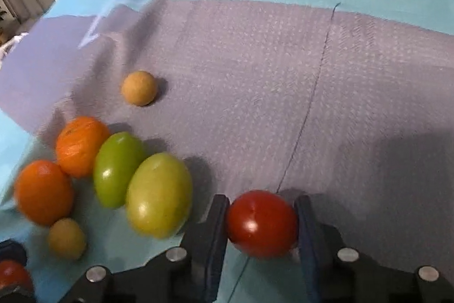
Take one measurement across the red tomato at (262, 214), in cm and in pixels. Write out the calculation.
True span ≈ 2.8 cm
Endpoints: (260, 258), (264, 190)
Apparent span = sqrt((264 - 260)^2 + (258 - 190)^2) = 68 px
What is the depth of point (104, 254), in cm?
13.0
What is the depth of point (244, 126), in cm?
16.3
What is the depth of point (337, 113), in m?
0.153
